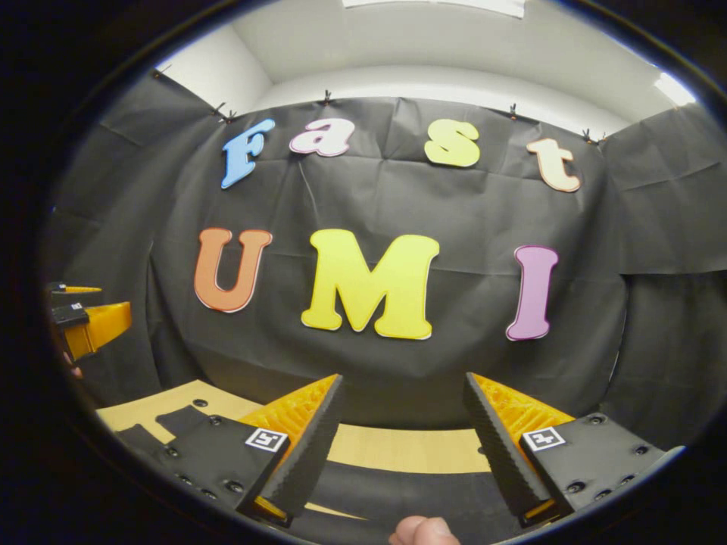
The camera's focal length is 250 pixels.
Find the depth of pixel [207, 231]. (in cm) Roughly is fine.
68 centimetres.
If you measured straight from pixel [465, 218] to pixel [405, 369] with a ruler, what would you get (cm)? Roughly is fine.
48 centimetres.
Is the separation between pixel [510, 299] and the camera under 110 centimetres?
Yes.
